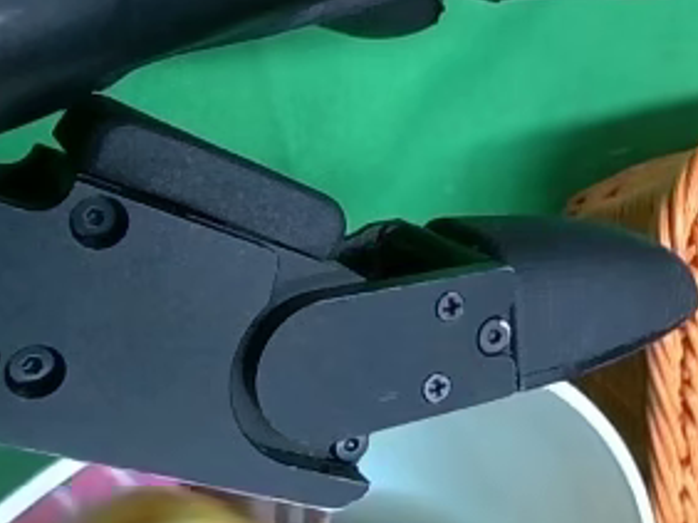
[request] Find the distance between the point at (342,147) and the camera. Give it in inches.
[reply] Roughly 11 inches.
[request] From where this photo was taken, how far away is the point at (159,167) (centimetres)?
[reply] Roughly 12 centimetres.
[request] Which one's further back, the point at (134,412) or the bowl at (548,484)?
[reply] The bowl at (548,484).
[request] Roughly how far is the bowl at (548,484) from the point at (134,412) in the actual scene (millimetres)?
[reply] Roughly 181 millimetres.
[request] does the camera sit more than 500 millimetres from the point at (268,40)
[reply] No.
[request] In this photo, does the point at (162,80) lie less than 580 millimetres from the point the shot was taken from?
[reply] Yes.
